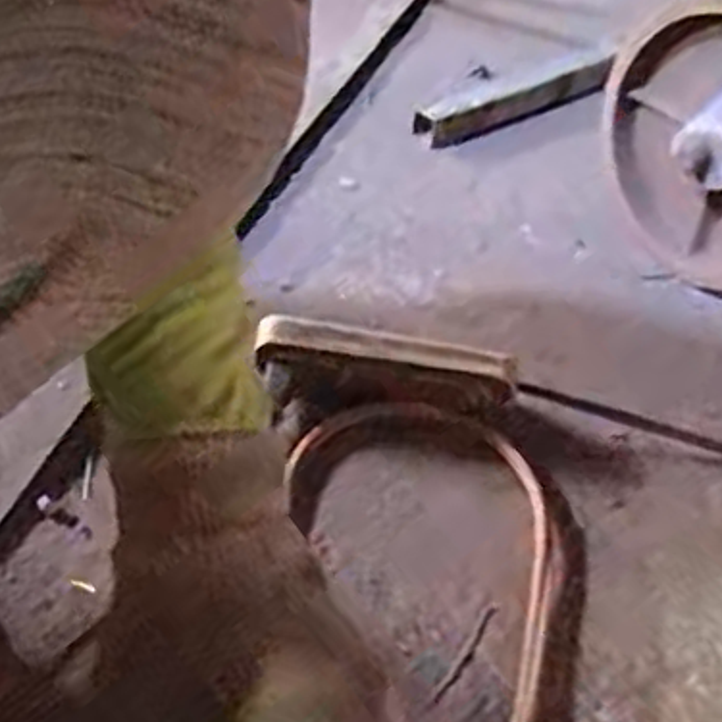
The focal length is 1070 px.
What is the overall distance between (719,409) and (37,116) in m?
0.616

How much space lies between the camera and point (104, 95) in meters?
0.205

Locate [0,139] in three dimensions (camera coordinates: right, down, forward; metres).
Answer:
(-0.069, -0.043, 0.204)

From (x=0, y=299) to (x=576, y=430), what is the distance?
0.491 metres

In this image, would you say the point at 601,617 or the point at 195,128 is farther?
the point at 601,617

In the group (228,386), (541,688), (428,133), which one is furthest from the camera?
(428,133)

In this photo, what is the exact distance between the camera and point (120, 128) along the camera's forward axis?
20.9 centimetres

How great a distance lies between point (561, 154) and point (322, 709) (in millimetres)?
617

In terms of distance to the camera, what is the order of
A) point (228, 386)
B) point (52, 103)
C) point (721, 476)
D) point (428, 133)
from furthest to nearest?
point (428, 133), point (721, 476), point (228, 386), point (52, 103)

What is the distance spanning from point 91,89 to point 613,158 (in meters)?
0.686

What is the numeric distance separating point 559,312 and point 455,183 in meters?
0.156

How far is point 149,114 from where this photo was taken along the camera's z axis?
0.211 m

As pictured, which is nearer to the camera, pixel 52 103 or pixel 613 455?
pixel 52 103

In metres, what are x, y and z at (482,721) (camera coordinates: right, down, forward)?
(0.059, 0.177, 0.523)

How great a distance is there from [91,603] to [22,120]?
38.9 centimetres

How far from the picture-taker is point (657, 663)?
1.824ft

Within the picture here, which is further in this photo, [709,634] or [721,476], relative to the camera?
[721,476]

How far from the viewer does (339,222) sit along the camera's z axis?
2.691ft

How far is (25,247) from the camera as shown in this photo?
223 millimetres

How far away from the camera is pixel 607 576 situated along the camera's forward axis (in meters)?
0.594

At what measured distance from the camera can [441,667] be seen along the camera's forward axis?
1.777 ft

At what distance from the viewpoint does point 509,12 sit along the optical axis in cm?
111.5

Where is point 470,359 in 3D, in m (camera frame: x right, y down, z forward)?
(0.063, -0.001, 0.631)
